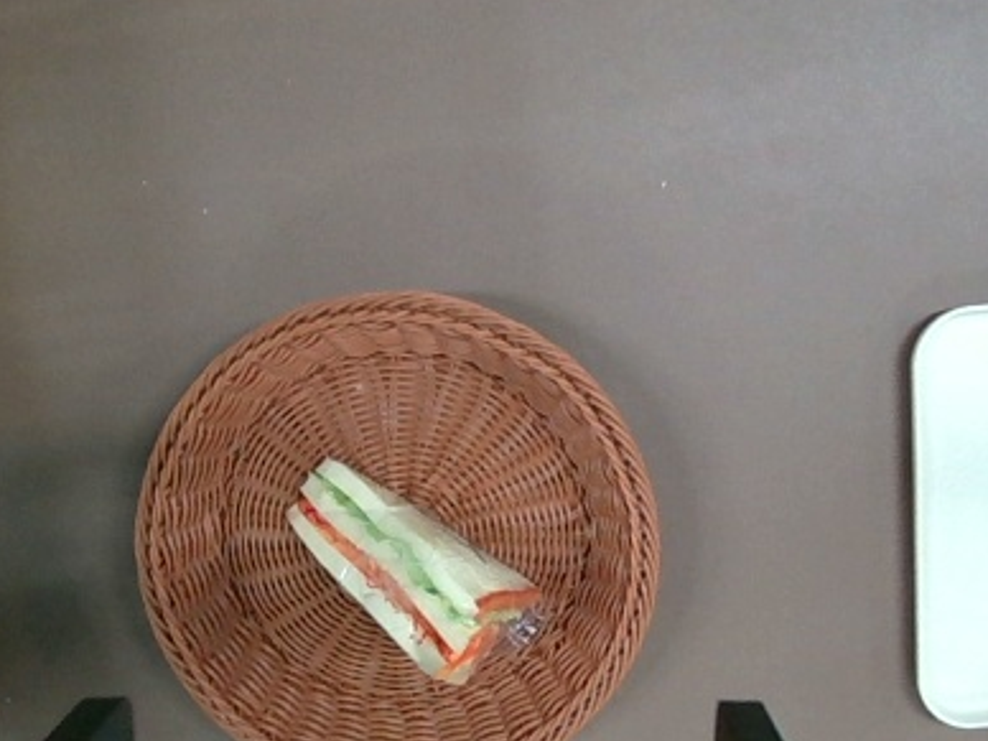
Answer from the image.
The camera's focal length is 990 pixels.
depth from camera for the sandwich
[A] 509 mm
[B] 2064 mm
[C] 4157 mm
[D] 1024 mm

[A] 509 mm

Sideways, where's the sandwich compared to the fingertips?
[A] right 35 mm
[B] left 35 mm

[B] left 35 mm

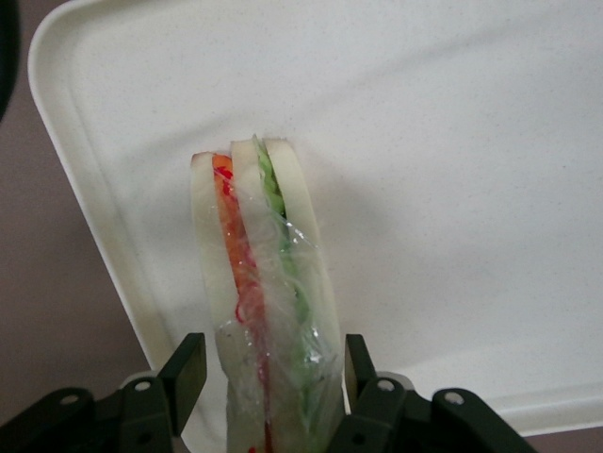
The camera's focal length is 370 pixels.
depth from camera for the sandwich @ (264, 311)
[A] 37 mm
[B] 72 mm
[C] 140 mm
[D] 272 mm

[C] 140 mm

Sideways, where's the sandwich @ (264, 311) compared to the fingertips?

left 3 mm

